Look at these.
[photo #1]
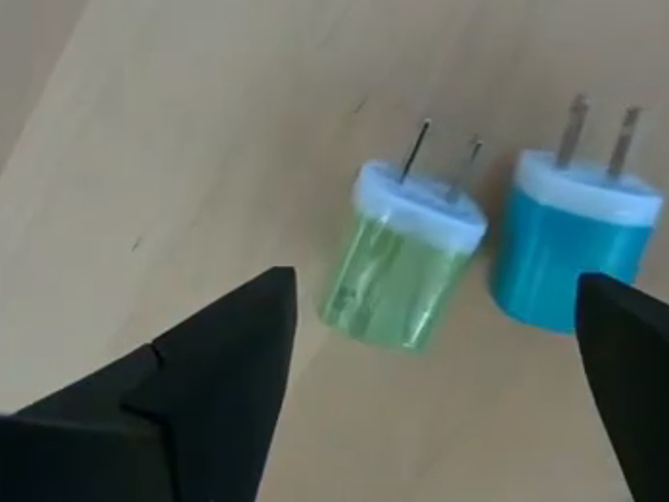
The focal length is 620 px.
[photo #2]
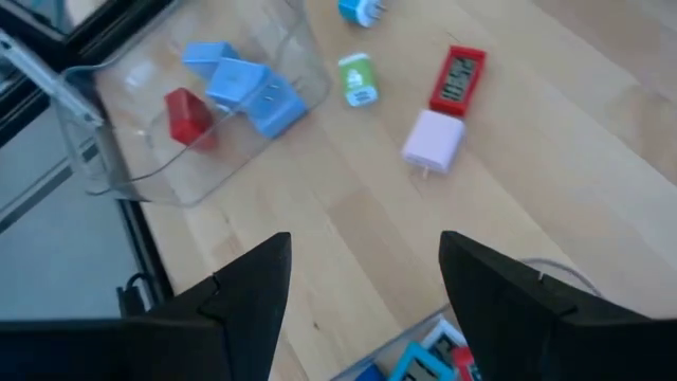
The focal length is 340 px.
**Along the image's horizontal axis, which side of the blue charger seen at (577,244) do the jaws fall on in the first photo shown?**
left

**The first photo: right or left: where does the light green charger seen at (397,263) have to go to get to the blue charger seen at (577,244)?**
right

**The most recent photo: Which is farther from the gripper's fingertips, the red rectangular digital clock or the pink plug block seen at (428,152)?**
red rectangular digital clock

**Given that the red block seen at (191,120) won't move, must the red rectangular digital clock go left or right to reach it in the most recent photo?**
left

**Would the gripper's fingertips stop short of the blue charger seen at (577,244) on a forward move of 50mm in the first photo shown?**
No.

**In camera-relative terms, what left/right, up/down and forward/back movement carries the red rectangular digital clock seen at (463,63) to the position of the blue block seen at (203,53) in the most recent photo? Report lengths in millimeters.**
left by 270, then up by 34, then forward by 60

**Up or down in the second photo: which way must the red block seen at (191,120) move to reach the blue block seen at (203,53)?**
up

